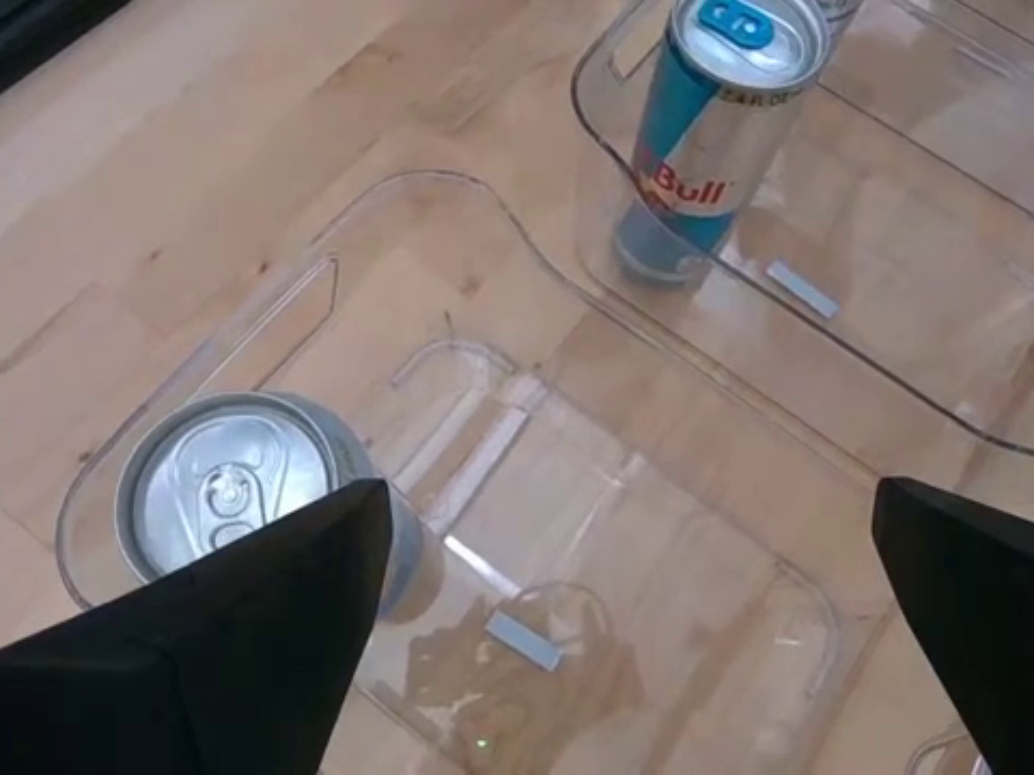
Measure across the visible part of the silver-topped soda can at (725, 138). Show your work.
Real size ≈ 5.0 cm
Edges: (642, 117), (776, 151)
Size in pixels = sqrt((776 - 642)^2 + (151 - 117)^2) = 138 px
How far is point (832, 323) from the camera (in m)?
0.353
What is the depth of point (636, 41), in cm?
39.7
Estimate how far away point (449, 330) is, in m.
0.332
